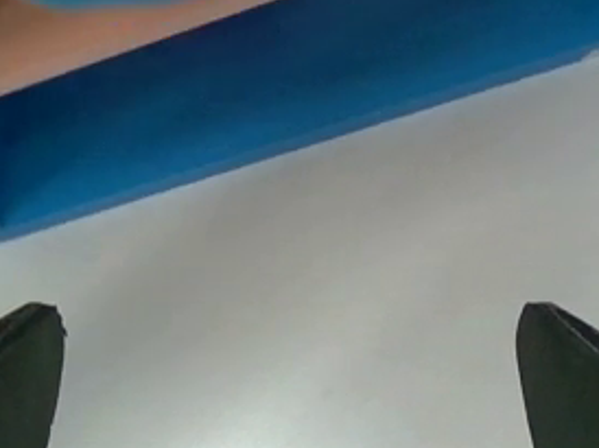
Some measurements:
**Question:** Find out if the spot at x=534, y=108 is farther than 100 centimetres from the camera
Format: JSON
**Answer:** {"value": false}

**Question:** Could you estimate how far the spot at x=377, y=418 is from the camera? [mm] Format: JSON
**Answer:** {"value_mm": 475}

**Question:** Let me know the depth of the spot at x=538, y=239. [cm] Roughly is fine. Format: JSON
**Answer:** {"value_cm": 50}

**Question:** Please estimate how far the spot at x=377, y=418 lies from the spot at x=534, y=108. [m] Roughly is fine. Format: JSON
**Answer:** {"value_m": 0.23}

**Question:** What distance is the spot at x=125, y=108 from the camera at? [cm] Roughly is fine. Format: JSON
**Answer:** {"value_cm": 65}

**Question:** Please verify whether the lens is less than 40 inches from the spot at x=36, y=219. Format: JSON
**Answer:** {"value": true}

